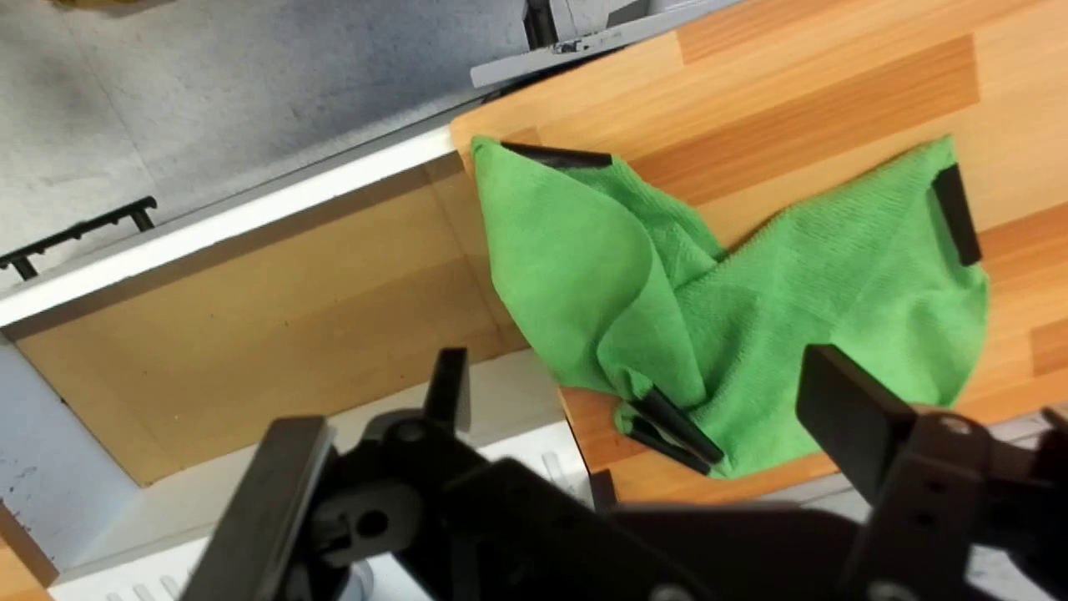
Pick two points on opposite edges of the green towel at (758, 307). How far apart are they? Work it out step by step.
Real size: about 23.1 cm
Endpoints: (506, 307), (987, 307)
Apparent size = 987 - 506 = 481 px
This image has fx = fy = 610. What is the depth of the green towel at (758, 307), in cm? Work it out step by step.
Depth = focal length * real size / apparent size = 610 * 23.1 / 481 = 29.3 cm
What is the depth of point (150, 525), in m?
0.395
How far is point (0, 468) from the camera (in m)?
0.372
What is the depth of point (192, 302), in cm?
39.9
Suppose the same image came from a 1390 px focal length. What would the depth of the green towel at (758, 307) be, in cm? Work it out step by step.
Depth = focal length * real size / apparent size = 1390 * 23.1 / 481 = 66.8 cm
